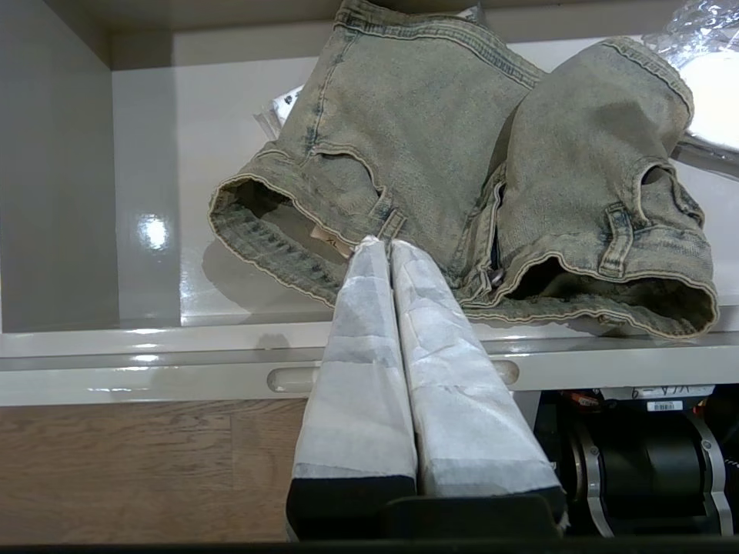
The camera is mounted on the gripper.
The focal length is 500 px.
I need to know: is the garment seen at (466, 138) over 19cm from the camera?
yes
Give the 3D distance separating the spot at (729, 220) and the spot at (255, 512). Give it in cm. Reply in plain English.
Approximately 73.8cm.
The spot at (255, 512) and the spot at (551, 221): which of them is farther from the lens? Reply in plain English.
The spot at (255, 512), I'd say.
